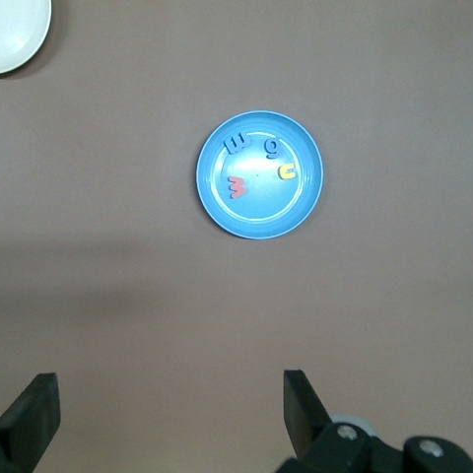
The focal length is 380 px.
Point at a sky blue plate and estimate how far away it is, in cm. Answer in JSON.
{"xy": [259, 165], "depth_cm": 60.5}
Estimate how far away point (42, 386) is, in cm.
13.5
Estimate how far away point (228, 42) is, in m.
0.59
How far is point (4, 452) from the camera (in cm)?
10.8
